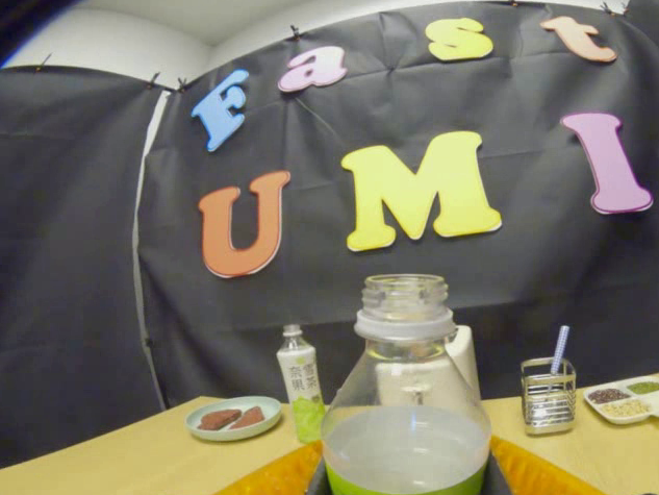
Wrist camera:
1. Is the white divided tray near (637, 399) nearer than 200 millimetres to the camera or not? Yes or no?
no
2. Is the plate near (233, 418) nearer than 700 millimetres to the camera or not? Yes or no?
yes
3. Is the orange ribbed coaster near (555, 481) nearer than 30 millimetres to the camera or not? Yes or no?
no
